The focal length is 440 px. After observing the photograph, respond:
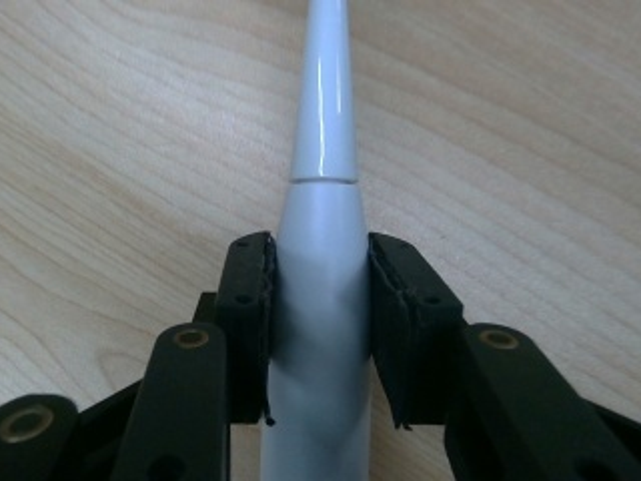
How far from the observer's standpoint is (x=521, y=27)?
128mm

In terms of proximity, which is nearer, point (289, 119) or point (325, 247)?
point (325, 247)

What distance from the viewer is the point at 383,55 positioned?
127 mm

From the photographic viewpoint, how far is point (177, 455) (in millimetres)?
47

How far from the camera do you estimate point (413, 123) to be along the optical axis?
126 mm

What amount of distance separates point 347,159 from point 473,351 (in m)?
0.044

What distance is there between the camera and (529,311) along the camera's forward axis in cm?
12.3

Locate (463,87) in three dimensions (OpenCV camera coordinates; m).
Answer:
(0.040, -0.043, 0.126)

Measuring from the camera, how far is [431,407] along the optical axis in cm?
7.9

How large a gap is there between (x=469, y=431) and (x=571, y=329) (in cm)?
6.9

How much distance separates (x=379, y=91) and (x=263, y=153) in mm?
38

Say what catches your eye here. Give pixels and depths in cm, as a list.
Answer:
- toothbrush (319,301): 8.7 cm

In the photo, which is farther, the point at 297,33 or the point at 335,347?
the point at 297,33

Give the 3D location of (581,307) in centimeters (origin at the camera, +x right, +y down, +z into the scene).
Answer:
(7.0, 1.8, 12.3)

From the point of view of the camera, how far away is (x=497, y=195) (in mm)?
125

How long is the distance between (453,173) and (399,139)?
1.8 cm

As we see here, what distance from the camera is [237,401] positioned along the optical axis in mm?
77
